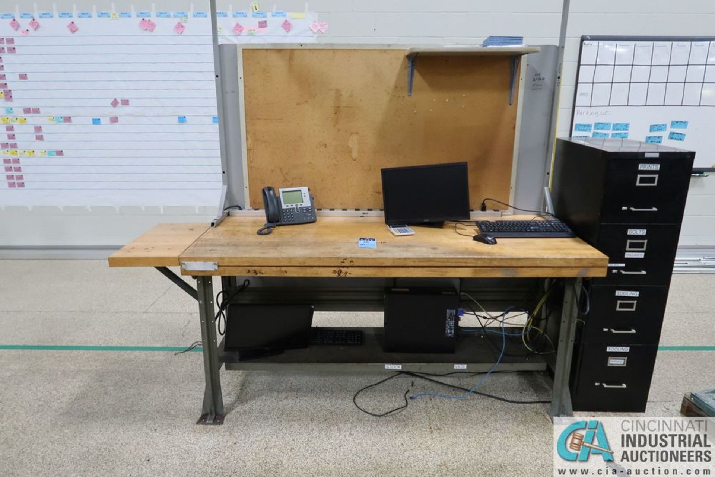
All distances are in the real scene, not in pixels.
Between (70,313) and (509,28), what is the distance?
3692mm

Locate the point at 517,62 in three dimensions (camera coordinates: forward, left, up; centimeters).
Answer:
(212, -74, 82)

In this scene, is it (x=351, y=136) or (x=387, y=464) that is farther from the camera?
(x=351, y=136)

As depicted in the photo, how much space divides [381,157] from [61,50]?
2.96m

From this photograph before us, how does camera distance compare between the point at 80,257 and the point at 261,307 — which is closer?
the point at 261,307

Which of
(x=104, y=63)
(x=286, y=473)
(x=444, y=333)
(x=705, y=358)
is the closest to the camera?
(x=286, y=473)

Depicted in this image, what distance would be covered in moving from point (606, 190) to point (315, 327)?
1501 mm

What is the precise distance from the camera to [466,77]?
2.15 meters

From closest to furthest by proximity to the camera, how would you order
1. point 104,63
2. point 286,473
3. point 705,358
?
point 286,473 → point 705,358 → point 104,63

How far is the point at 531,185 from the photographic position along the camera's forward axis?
2.30 meters

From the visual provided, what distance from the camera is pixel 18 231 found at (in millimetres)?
3979

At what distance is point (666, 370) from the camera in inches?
93.7

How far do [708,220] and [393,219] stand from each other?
10.5 feet

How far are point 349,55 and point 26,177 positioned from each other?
10.7 feet

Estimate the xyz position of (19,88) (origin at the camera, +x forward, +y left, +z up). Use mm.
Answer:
(3650, 2708, 1204)

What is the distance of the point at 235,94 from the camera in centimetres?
218

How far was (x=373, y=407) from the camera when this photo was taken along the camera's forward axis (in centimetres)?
211

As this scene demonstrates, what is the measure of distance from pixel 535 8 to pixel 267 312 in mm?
2943

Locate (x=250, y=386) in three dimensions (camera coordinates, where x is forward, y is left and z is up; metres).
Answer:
(2.28, 0.54, -0.74)

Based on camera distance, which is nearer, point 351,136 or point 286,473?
point 286,473

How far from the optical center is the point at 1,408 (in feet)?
6.81

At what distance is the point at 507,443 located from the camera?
188 cm

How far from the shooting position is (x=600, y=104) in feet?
11.4
